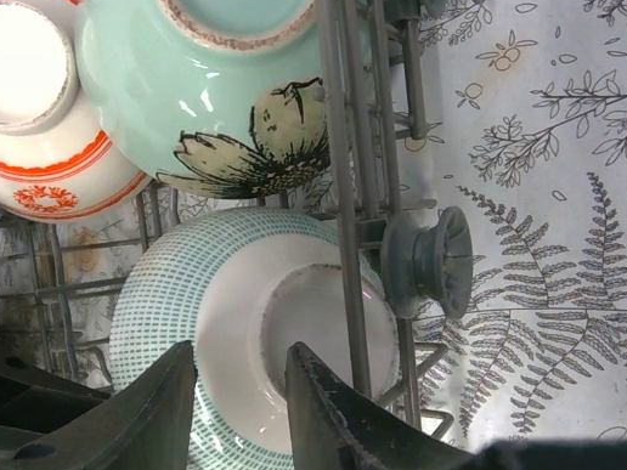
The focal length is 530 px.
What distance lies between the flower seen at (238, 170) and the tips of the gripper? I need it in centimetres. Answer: 7.0 centimetres from the fingertips.
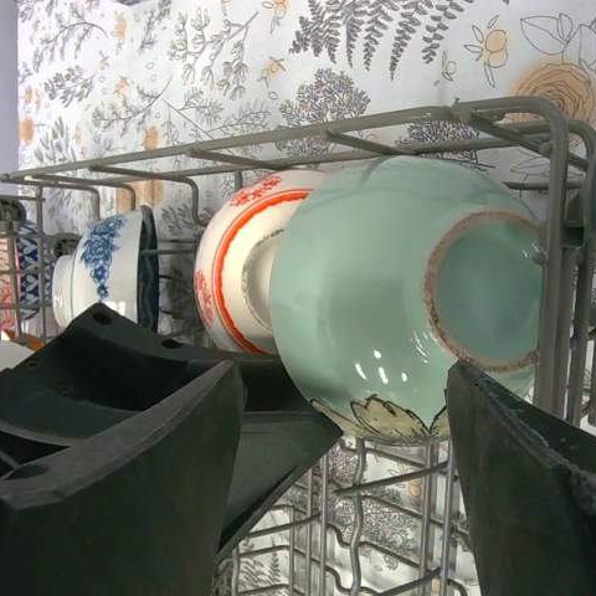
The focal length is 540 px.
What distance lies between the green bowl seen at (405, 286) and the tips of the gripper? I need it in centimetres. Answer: 3.8 centimetres from the fingertips.
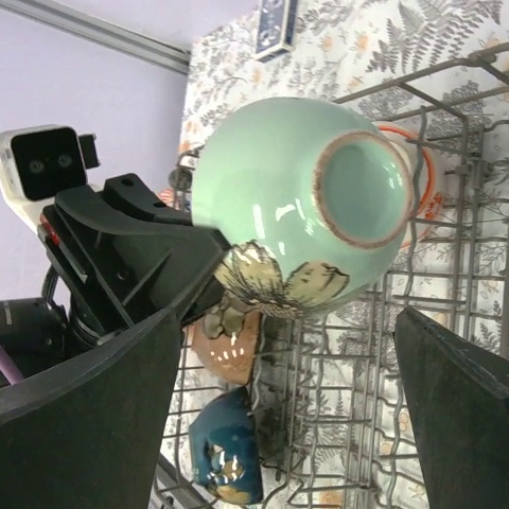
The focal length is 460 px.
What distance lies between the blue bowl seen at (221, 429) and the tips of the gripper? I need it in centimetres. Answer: 35.0 centimetres from the fingertips.
